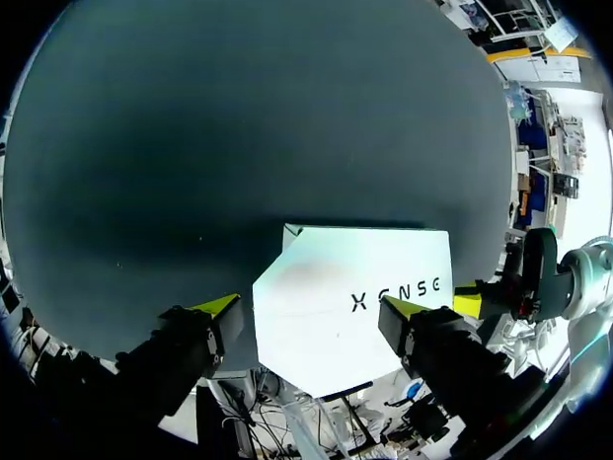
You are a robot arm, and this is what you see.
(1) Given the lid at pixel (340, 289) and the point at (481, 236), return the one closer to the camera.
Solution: lid at pixel (340, 289)
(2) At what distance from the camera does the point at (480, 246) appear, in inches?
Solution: 13.5
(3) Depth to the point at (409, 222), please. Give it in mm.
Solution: 241
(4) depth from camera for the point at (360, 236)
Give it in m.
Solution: 0.180
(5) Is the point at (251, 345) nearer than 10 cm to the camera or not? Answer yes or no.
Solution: No
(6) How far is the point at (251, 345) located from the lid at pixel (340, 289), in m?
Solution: 0.131
